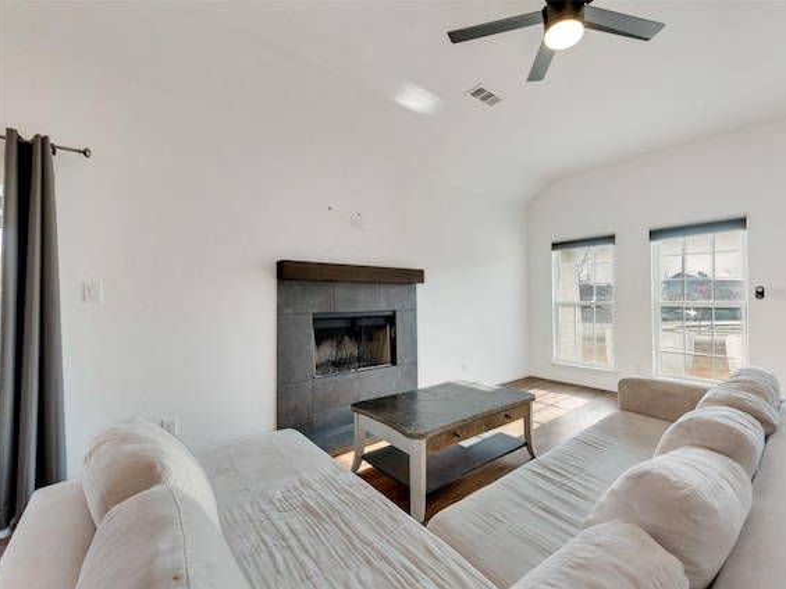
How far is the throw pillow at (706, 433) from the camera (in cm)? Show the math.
Edges: (664, 432), (762, 456)
Real size ≈ 30.1 cm
Size in the image = √((762 - 664)² + (456 - 432)²) = 101 px
Focal length ≈ 350 px
Depth = focal length × real size / size in the image = 350 × 30.1 / 101 = 104.3 cm
